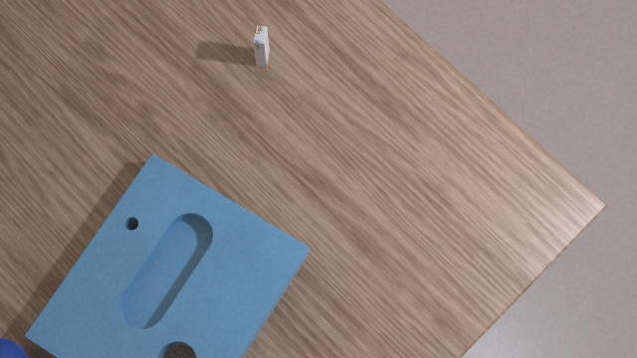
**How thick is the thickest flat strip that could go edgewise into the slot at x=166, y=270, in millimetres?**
41 mm

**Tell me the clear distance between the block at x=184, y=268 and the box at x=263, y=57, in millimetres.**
131 mm

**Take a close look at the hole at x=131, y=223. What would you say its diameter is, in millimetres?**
12 mm

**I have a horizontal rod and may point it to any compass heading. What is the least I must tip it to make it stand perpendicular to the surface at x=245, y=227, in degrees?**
90°

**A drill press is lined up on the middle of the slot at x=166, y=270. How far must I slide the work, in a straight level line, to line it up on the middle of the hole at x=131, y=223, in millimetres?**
54 mm

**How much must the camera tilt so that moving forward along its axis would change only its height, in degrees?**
17°

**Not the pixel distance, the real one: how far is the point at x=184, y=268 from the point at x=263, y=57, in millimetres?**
213 mm

